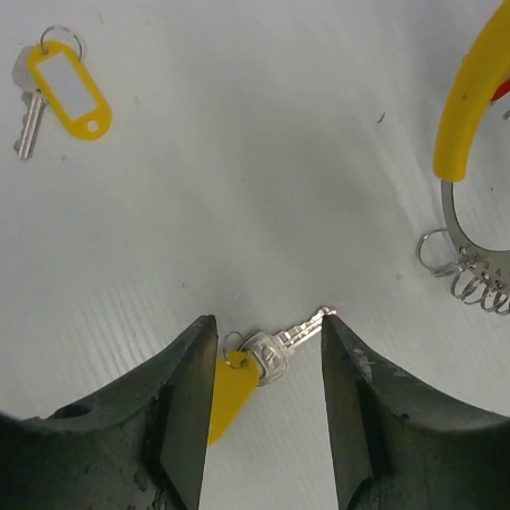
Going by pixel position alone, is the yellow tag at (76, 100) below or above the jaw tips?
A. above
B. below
A. above
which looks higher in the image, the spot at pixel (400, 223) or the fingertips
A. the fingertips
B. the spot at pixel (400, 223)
B. the spot at pixel (400, 223)
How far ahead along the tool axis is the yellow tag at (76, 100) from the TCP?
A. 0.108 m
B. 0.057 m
A. 0.108 m
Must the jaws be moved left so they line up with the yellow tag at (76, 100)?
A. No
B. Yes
B. Yes
